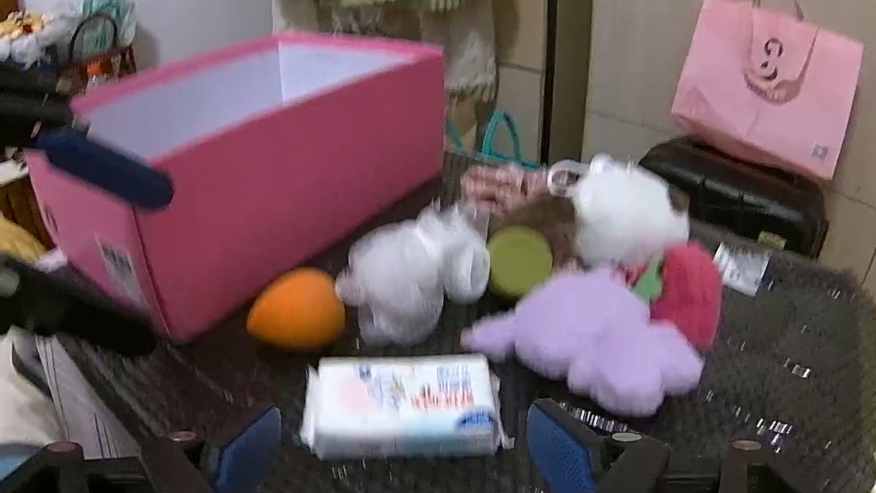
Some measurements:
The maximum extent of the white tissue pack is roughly 8.5 centimeters.
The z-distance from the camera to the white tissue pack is 23.2 centimeters.
